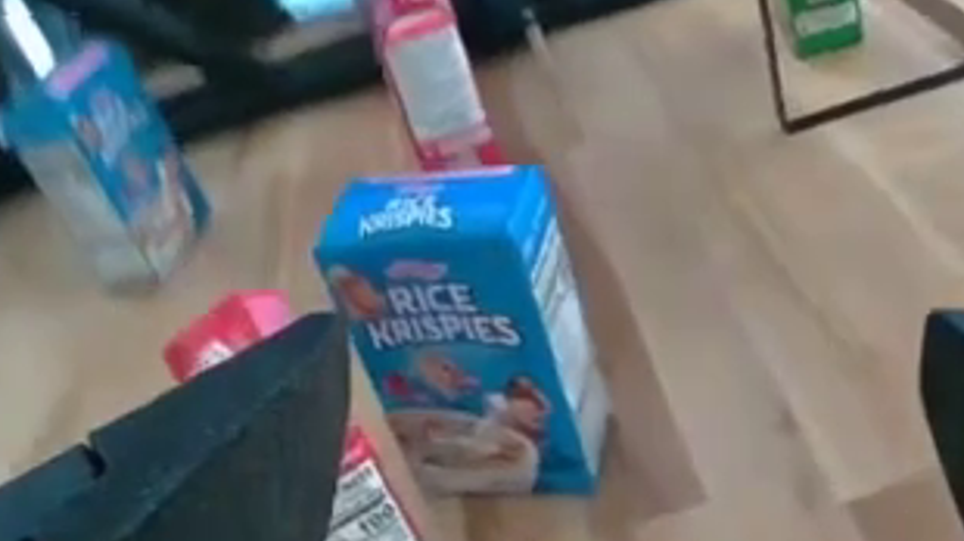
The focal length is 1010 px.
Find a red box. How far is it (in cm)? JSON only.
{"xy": [418, 38], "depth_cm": 48.9}
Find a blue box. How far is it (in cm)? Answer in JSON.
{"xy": [446, 265], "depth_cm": 33.2}
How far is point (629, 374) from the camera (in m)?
0.43
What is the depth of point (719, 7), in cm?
71.8
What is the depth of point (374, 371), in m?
0.37
